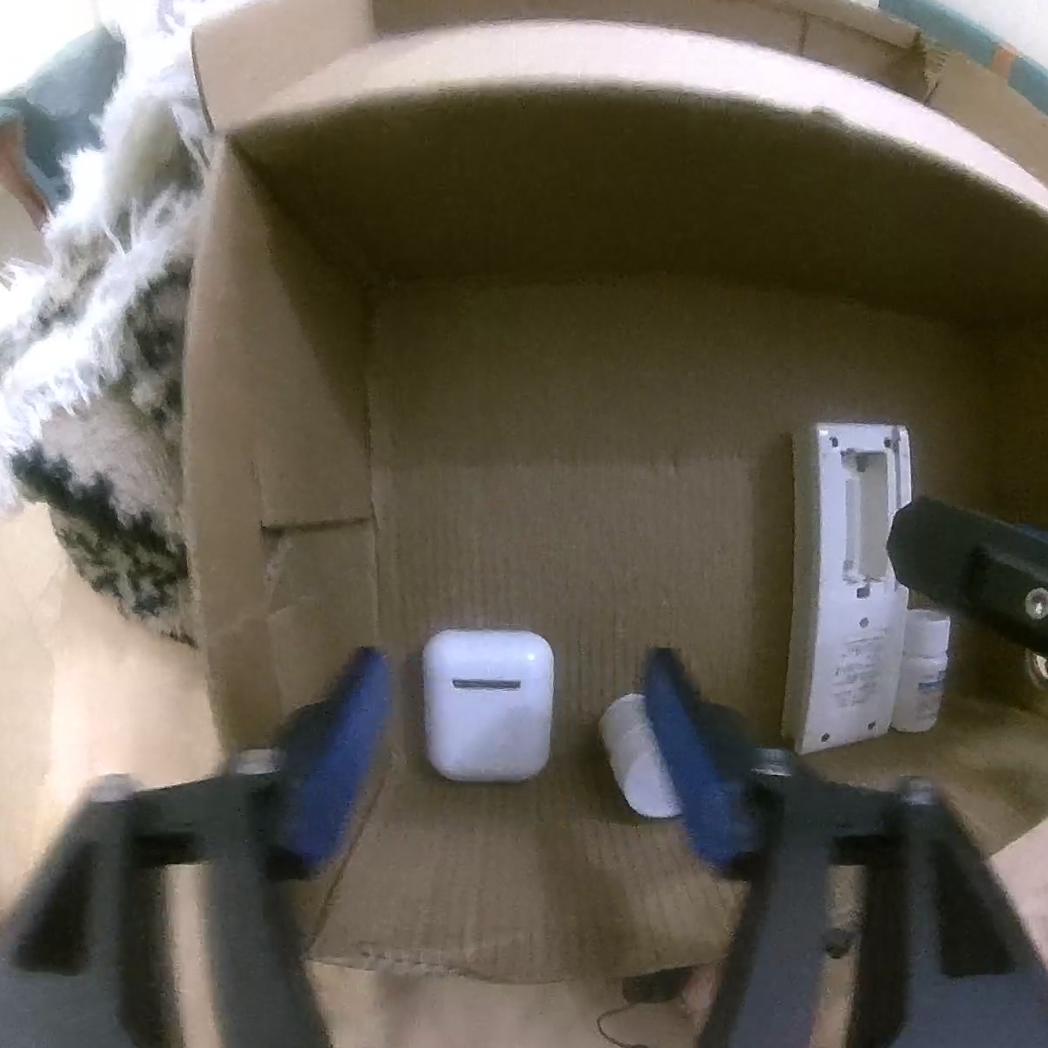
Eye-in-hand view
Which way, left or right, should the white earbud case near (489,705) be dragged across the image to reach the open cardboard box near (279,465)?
left

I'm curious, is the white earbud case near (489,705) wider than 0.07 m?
nope

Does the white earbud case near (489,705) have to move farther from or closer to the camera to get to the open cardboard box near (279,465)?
closer

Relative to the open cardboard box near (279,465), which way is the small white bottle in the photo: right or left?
right

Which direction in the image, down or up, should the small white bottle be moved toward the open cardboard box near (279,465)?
up

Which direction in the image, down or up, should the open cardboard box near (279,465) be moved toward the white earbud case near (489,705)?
down

